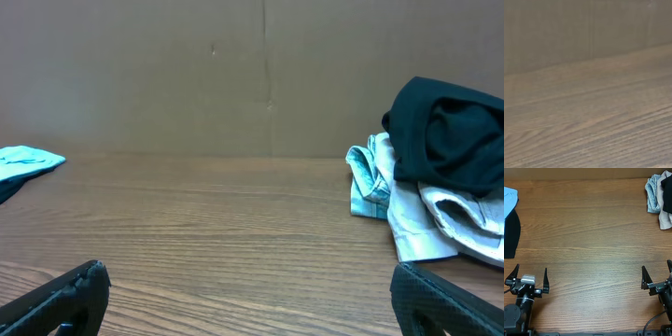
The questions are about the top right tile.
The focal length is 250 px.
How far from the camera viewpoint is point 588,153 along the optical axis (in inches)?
13.65

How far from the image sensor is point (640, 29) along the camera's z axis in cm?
65.9

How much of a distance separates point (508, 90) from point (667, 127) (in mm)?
320

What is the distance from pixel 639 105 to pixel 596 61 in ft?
0.714

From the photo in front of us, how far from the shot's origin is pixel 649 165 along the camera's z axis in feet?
1.076

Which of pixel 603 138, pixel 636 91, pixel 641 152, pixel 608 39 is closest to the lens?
pixel 641 152

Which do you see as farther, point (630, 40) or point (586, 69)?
point (630, 40)

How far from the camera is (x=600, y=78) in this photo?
0.548 m

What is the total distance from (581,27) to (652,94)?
23.6 centimetres

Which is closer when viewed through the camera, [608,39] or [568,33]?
[568,33]

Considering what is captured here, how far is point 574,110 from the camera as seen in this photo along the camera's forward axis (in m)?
0.443

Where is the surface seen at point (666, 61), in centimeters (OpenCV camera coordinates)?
(17.1, -5.0, 60.6)

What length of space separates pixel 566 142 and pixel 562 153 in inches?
0.91

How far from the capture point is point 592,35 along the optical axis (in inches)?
24.51

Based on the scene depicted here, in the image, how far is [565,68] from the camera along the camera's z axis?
0.604m

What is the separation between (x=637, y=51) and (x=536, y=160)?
432 mm

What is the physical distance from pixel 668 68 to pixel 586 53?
19.1 centimetres

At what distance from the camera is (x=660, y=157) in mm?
339

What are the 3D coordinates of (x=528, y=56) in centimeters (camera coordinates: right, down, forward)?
(-14.6, -6.9, 59.2)

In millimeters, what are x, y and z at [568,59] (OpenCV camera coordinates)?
(-51, -63, 632)

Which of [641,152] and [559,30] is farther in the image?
[559,30]

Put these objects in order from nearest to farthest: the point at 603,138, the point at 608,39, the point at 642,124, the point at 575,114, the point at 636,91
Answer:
the point at 603,138
the point at 642,124
the point at 575,114
the point at 636,91
the point at 608,39

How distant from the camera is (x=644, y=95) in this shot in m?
0.479
